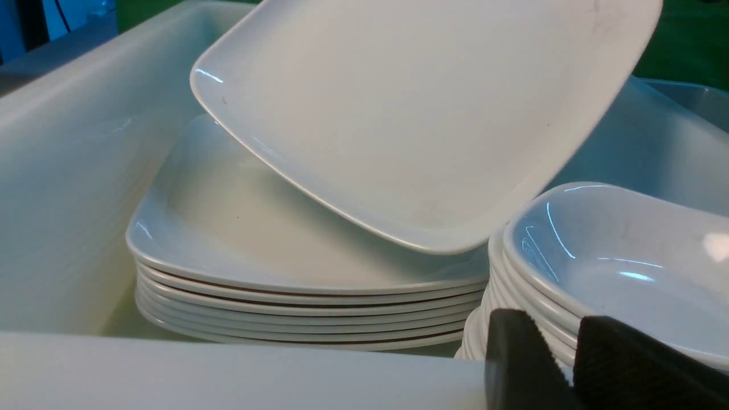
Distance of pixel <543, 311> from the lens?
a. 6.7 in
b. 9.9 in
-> a. 6.7 in
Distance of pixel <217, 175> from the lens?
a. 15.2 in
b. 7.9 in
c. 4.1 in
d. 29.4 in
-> a. 15.2 in
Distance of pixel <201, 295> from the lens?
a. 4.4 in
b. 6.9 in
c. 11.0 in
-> c. 11.0 in
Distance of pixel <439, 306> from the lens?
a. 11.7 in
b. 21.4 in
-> a. 11.7 in
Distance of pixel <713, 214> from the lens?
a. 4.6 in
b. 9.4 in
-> b. 9.4 in
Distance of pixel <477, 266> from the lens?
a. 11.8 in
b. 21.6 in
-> a. 11.8 in
